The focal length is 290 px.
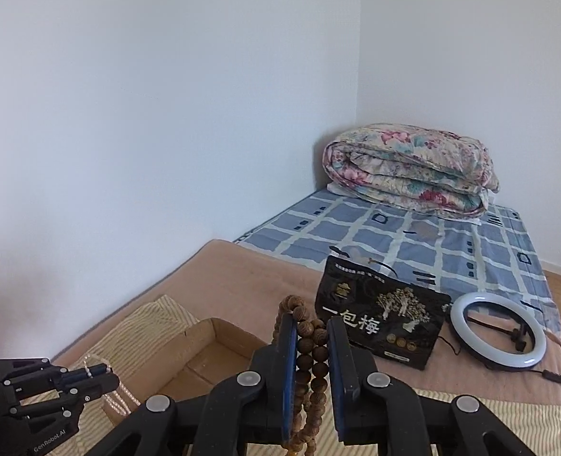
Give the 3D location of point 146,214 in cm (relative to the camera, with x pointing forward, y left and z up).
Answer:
(62.7, 30.8, 3.3)

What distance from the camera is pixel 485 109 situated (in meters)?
1.167

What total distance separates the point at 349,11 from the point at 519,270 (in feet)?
4.628

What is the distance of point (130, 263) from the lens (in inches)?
24.13

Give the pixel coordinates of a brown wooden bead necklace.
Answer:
(307,358)

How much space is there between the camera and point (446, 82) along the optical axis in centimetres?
123.3

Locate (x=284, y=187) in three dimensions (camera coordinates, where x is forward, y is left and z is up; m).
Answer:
(1.122, -0.013, 0.154)

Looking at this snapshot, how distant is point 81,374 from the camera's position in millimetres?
190

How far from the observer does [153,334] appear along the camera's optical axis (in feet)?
1.700

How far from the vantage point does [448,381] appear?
404 millimetres

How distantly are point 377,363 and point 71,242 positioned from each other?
625 mm

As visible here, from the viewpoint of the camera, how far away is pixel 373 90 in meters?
1.461

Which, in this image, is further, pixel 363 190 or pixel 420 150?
pixel 363 190

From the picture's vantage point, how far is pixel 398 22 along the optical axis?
122.2 cm

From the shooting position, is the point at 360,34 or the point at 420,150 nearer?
the point at 420,150

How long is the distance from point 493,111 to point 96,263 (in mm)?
1743

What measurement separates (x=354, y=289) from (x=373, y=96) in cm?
135.2

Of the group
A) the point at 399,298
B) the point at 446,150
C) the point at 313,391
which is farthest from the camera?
the point at 446,150
